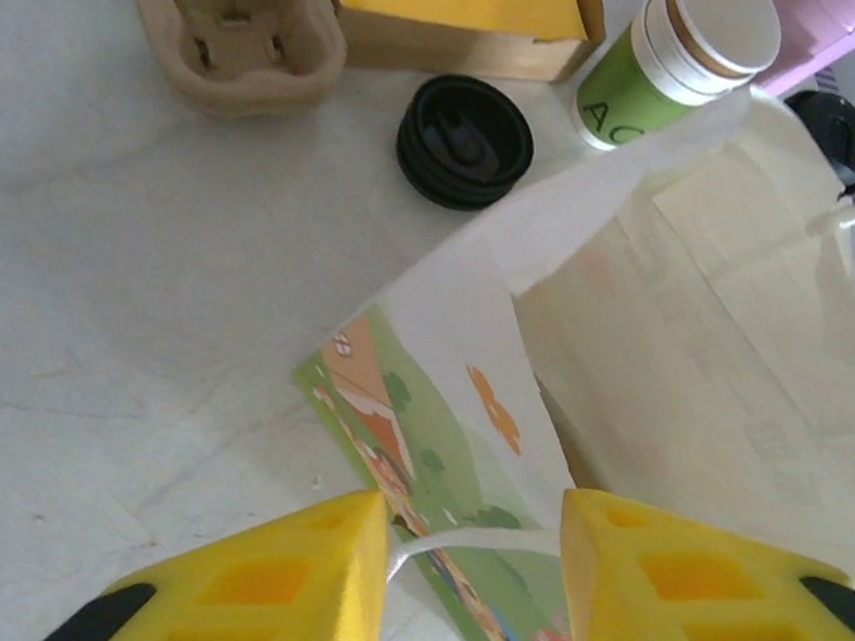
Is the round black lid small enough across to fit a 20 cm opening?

yes

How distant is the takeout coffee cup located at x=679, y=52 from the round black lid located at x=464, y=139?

approx 14.9 cm

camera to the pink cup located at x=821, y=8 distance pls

It's about 43.5 cm away.

